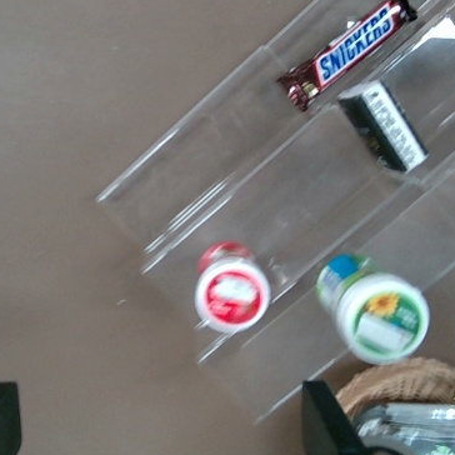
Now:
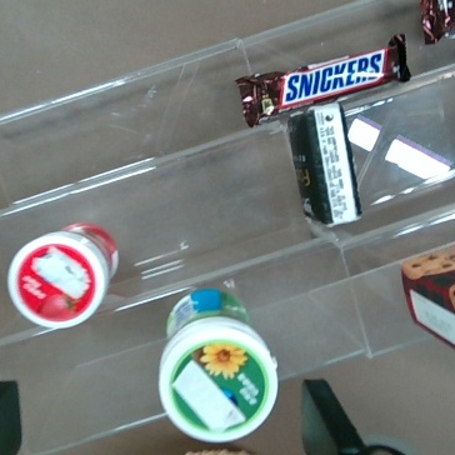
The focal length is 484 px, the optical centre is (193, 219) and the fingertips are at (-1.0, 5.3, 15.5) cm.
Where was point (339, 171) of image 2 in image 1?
[399, 129]
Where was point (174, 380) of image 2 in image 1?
[356, 332]
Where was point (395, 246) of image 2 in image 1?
out of view
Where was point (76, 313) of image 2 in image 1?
[255, 311]
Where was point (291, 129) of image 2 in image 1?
[346, 109]
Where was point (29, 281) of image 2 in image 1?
[215, 304]
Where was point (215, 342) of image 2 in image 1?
[374, 295]
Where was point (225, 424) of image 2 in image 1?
[402, 344]
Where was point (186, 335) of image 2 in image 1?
[350, 300]
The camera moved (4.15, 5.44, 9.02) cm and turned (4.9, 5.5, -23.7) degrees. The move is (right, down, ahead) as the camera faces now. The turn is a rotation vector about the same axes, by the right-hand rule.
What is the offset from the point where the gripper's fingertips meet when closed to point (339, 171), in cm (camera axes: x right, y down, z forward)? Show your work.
Match in image 1: (399, 129)
Lens distortion: small
With the camera's turn undone = (399, 129) rotated by (-4.9, -5.5, 23.7) degrees = (356, 250)
Disparity in y = 250 - 171 = 79 px
Pixels from centre = 250 - 219 = 31 px
Depth = (focal length * move down - pixels from centre * move ahead) / disparity = (484 * 5.44 - 31 * 9.02) / 79 = (2632.96 - 279.62) / 79 = 2353.34 / 79 = 29.8 cm
Right of the camera = (x - centre x) * depth / focal length = (339 - 193) * 29.8 / 484 = 9.0 cm
Down from the camera = (y - centre y) * depth / focal length = (171 - 219) * 29.8 / 484 = -3.0 cm
From the fingertips = (right, down, depth) - fingertips = (9.0, -3.0, 29.8) - (-1.0, 5.3, 15.5) = (10.0, -8.3, 14.3) cm
Between the fingers? no
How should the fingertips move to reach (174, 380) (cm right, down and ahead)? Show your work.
Match in image 1: (356, 332)
Lens distortion: small
With the camera's turn undone = (356, 332) rotated by (-4.9, -5.5, 23.7) degrees = (244, 420)
Disparity in x = 244 - 174 = 70 px
Pixels from centre = 244 - 193 = 51 px
Depth = (focal length * move right - pixels from centre * move ahead) / disparity = (484 * 4.15 - 51 * 9.02) / 70 = (2008.6 - 460.02) / 70 = 1548.58 / 70 = 22.1 cm
Right of the camera = (x - centre x) * depth / focal length = (174 - 193) * 22.1 / 484 = -0.9 cm
Down from the camera = (y - centre y) * depth / focal length = (380 - 219) * 22.1 / 484 = 7.4 cm
From the fingertips = (right, down, depth) - fingertips = (-0.9, 7.4, 22.1) - (-1.0, 5.3, 15.5) = (0.1, 2.1, 6.6) cm
Between the fingers? no
